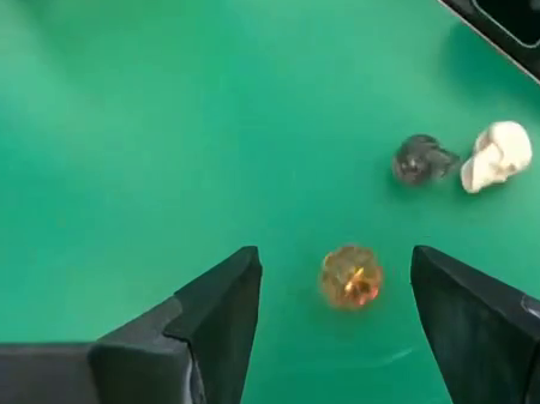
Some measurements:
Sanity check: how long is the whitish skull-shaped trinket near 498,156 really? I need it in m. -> It's about 0.032 m long.
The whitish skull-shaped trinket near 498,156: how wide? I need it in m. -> Approximately 0.021 m.
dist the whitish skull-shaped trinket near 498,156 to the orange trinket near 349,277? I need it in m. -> Best guess: 0.080 m.
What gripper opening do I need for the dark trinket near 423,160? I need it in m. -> Around 0.021 m across.
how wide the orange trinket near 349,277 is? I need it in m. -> roughly 0.023 m
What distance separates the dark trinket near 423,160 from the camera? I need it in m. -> Approximately 0.162 m.
